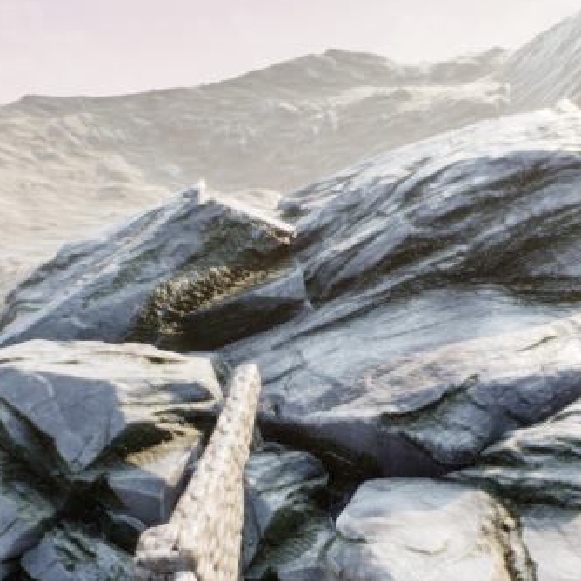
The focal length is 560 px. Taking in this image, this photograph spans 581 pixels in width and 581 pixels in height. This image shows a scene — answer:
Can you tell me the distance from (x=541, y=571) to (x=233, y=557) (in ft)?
14.4

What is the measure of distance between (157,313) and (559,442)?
32.8ft

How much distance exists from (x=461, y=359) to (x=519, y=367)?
3.57 feet

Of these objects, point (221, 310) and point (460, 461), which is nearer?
point (460, 461)

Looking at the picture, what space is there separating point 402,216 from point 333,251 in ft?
7.13

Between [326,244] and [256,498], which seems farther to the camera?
[326,244]

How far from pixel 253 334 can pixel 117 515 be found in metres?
6.63

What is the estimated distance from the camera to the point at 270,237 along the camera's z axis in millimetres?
17422

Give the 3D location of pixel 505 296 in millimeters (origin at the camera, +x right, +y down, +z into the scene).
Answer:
(4968, 160, 12440)

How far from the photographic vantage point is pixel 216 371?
522 inches

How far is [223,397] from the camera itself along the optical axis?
1241 cm

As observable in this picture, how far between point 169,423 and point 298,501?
2.70 meters

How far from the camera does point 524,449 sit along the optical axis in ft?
25.7

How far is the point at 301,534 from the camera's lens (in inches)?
369

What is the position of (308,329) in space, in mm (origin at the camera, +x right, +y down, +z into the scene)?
(494, 999, 13794)

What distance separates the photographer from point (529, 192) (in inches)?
566

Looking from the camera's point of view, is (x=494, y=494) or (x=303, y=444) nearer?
(x=494, y=494)

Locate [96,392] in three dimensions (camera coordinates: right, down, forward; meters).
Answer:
(-3.38, 1.82, 10.09)

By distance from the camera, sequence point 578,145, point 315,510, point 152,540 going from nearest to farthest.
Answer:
point 152,540 < point 315,510 < point 578,145

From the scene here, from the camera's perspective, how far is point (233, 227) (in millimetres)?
16607

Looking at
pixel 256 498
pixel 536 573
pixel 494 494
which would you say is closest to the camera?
pixel 536 573

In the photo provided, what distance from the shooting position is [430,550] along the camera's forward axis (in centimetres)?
687

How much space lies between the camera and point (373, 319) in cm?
1325
